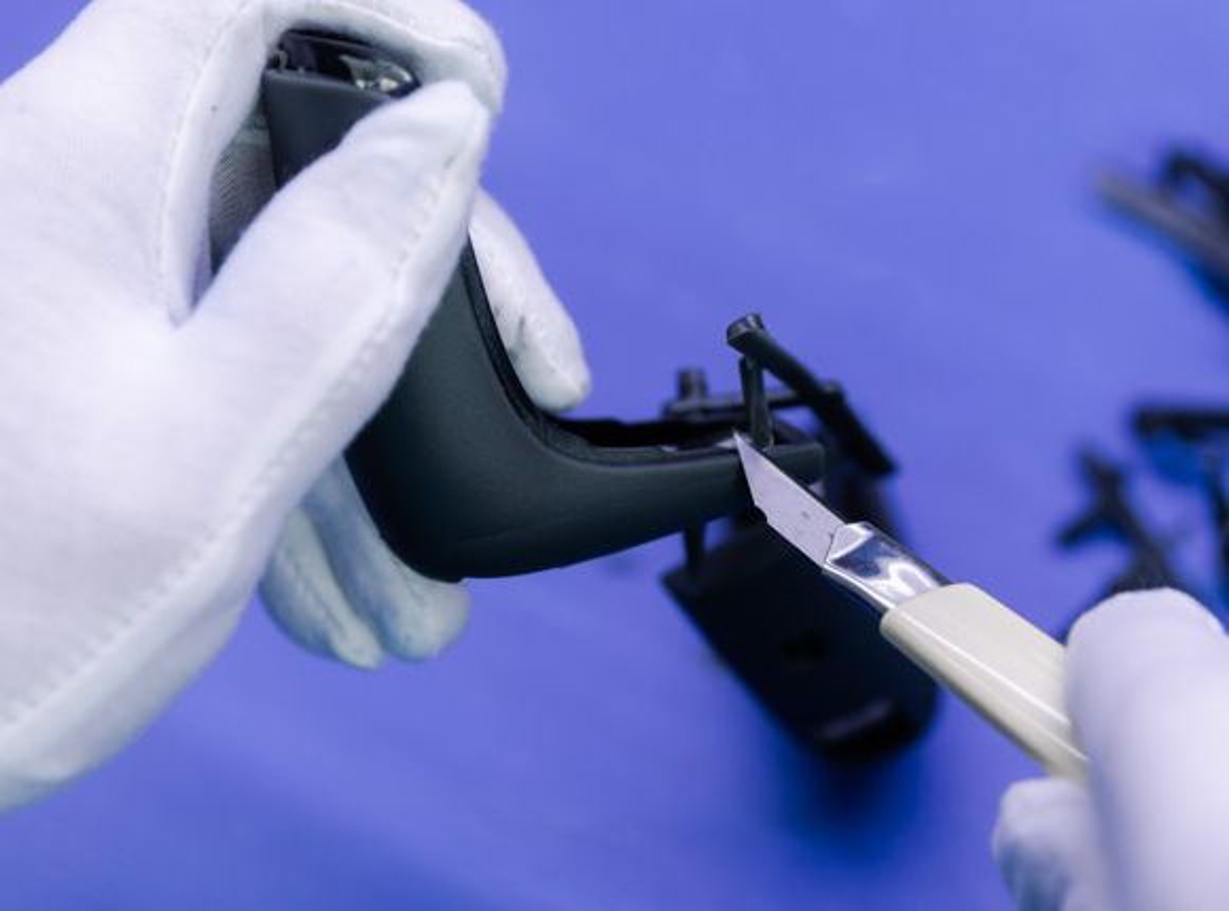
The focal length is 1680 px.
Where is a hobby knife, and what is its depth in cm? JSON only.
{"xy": [931, 619], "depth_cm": 23.7}
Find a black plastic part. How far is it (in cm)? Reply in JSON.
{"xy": [496, 437], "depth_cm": 25.4}
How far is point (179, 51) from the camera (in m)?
0.245
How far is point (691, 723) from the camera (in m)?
0.356
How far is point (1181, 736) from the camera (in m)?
0.204
